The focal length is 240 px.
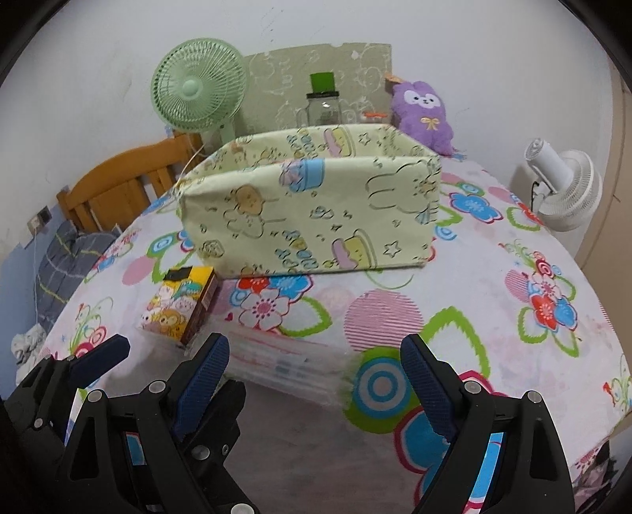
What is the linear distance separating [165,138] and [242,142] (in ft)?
1.879

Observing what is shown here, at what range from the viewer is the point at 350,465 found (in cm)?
9.8

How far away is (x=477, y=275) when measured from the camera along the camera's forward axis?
18.5 centimetres

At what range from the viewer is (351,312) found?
17.7 centimetres

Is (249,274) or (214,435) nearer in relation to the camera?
(214,435)

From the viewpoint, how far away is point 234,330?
0.570ft

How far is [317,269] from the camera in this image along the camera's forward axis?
200 millimetres

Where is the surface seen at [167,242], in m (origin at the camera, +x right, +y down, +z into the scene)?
(-0.202, -0.040, 0.290)

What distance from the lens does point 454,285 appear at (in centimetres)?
18.1

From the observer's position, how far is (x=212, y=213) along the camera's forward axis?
0.164 m

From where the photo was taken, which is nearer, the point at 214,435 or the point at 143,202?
the point at 214,435

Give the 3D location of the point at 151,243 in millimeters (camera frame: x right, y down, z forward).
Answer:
(-236, -39, 296)

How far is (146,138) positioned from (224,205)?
0.758 meters

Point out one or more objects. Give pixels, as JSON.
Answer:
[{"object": "white fan", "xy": [565, 190]}]

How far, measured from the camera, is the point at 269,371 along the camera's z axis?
0.485 ft

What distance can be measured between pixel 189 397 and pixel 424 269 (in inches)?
7.75

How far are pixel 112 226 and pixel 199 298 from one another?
1.036 m

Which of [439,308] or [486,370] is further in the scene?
[439,308]
